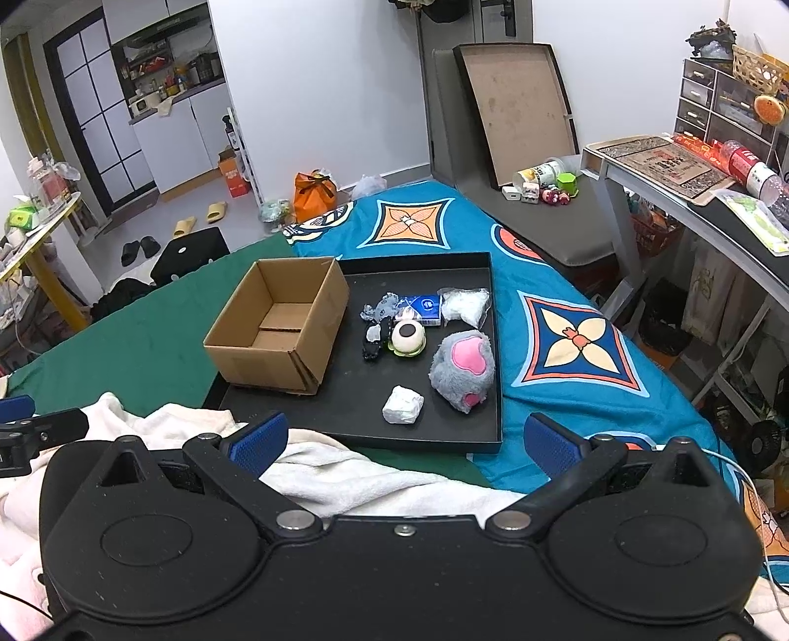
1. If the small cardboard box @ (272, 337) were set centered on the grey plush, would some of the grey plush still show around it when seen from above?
No
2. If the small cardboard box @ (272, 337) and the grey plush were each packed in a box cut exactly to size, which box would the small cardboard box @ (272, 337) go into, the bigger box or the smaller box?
The bigger box
